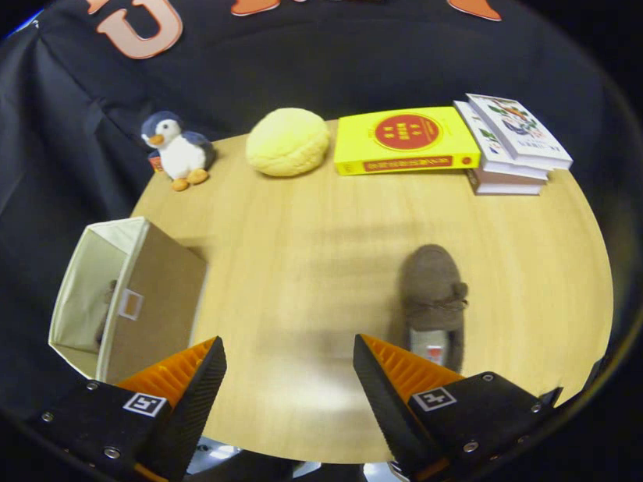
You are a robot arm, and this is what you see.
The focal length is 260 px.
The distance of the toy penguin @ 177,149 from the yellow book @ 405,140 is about 50.1 cm.
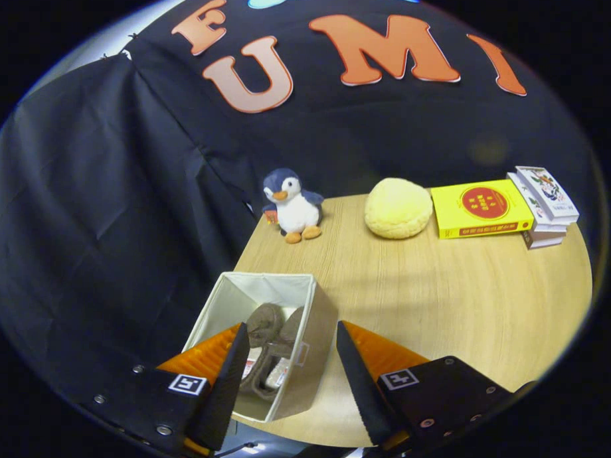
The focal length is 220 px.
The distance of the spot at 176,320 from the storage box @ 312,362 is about 71.3 cm.
